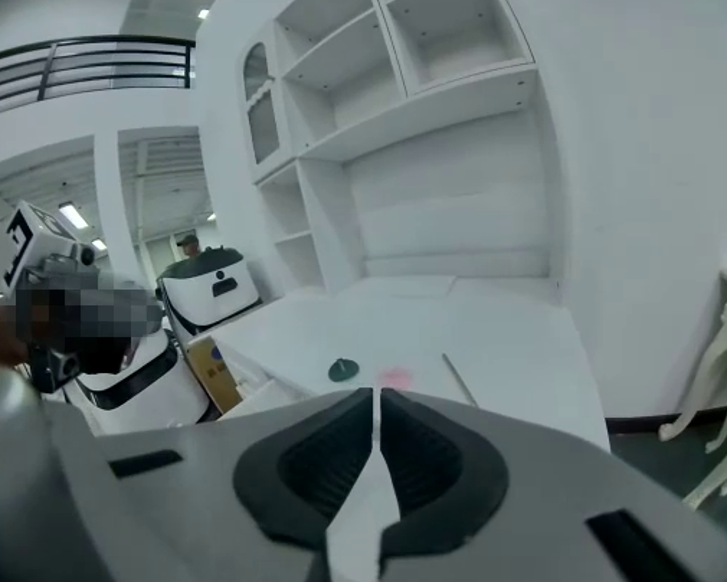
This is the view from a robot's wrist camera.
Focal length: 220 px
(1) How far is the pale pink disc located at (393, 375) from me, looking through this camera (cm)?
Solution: 34.4 cm
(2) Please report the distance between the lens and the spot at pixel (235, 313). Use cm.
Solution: 127.3 cm
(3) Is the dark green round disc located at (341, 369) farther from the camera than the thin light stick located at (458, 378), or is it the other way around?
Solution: the dark green round disc
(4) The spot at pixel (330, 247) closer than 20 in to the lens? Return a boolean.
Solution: false
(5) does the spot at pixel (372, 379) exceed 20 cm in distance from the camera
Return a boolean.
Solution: true
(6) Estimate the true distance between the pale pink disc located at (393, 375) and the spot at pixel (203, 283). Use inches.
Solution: 49.3 in
